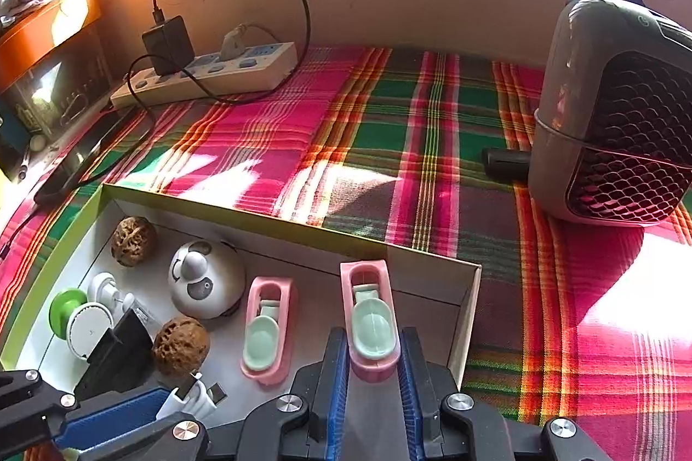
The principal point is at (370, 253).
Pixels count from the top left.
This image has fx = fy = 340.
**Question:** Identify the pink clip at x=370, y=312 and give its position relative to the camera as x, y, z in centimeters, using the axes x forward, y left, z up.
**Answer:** 11.4, 0.0, -2.0

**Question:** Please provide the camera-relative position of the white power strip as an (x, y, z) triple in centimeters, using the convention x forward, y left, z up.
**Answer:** 27.6, 10.1, 18.1

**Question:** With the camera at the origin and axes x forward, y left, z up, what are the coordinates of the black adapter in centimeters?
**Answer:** 27.4, 22.5, 23.7

